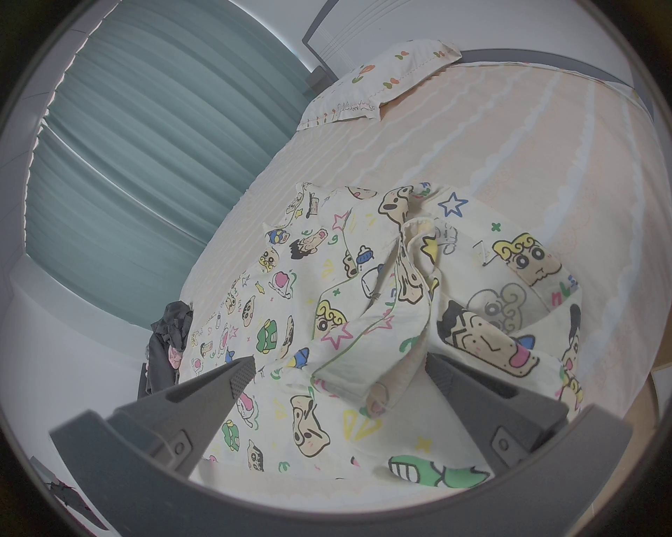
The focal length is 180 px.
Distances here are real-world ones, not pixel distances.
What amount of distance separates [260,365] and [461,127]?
0.42 m

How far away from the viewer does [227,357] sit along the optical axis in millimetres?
261

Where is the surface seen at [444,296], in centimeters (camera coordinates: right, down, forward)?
(6.9, 1.8, 10.4)

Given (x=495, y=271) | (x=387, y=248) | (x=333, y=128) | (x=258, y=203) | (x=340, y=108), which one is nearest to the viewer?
(x=495, y=271)

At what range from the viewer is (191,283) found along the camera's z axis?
0.98 m

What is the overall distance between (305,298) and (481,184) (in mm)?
213

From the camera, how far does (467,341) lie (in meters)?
0.08

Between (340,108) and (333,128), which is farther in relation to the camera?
(333,128)

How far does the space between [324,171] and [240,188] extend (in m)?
1.28

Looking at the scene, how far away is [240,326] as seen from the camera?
28.4 centimetres

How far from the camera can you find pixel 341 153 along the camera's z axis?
0.35m

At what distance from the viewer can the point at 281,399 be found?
0.484 feet

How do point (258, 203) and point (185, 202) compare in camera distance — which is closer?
point (258, 203)

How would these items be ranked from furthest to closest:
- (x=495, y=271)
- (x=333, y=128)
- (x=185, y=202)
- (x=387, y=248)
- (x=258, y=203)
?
(x=185, y=202) → (x=258, y=203) → (x=333, y=128) → (x=387, y=248) → (x=495, y=271)

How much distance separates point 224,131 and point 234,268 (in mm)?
1279

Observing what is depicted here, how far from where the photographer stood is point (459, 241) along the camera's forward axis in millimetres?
122

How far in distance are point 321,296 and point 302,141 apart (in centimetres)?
79.4

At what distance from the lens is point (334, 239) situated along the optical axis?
0.730 feet

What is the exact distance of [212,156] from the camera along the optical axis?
106.9 cm

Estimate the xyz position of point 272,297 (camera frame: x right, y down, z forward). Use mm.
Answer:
(-91, 41, 250)

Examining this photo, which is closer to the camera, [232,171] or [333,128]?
[333,128]

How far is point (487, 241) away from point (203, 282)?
88.8cm

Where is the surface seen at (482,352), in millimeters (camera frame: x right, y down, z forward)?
(76, 44, 73)
